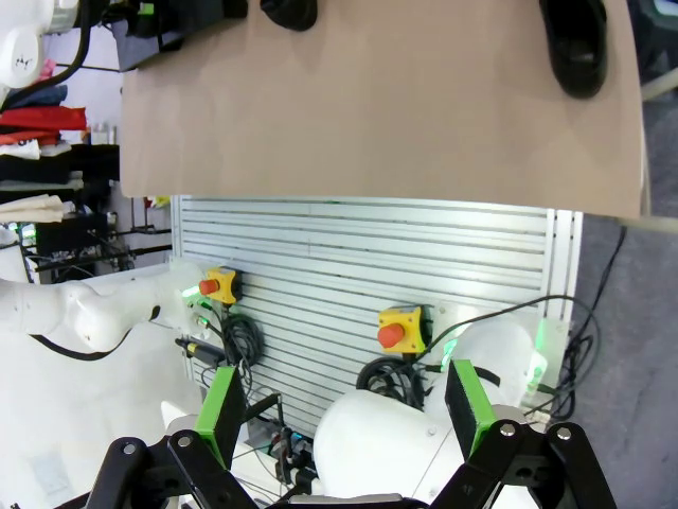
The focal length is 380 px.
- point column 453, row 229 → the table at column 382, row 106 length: 24.6 cm.
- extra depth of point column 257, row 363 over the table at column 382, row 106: 44.5 cm.
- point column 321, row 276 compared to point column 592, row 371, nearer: Point column 321, row 276.
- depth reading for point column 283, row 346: 92.0 cm.
